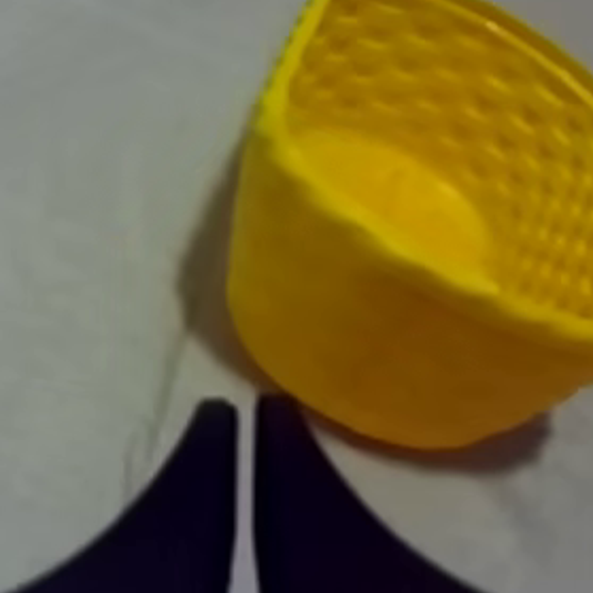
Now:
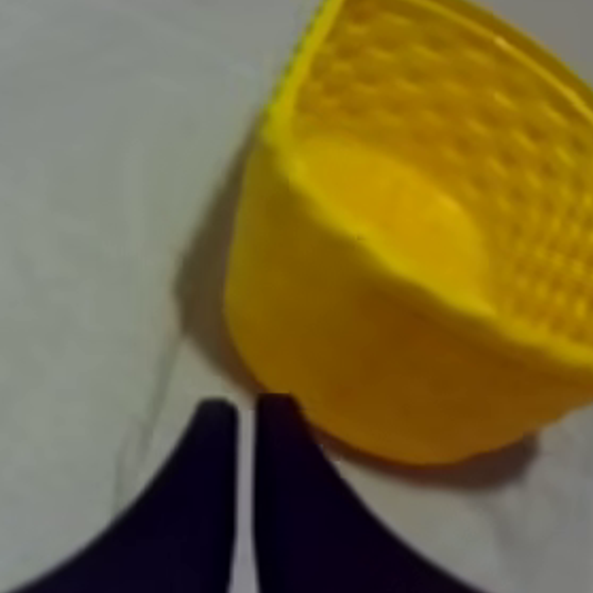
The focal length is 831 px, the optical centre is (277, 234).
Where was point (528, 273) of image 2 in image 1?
[531, 255]
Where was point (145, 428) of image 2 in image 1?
[153, 425]
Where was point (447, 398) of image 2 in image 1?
[455, 380]
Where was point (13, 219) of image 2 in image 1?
[13, 224]
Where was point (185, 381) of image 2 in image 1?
[190, 378]
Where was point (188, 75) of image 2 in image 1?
[181, 75]
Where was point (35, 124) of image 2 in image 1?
[30, 129]
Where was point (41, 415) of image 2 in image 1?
[48, 416]
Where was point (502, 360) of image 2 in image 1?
[508, 338]
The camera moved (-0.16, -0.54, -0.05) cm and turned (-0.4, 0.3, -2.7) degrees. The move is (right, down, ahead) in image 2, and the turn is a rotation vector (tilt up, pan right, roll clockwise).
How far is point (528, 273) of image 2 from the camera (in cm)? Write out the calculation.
Same point in image 1: (531, 255)
Lens distortion: too large to triangulate
Estimated depth ≈ 40.5 cm
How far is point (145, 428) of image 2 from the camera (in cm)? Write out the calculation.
Same point in image 1: (153, 425)
Lens distortion: small
Corrected for the turn = (153, 425) rotated by (0.4, -0.3, 2.7) degrees = (140, 413)
Disparity in y = 413 − 428 = -15 px
Pixels from centre = 413 − 234 = 179 px
Depth = (focal length × move down − pixels from centre × move ahead) ÷ disparity = (831 × (-0.54) − 179 × (-0.05)) ÷ (-15) = (-448.74 − (-8.95)) ÷ (-15) = -439.79 ÷ (-15) = 29.3 cm
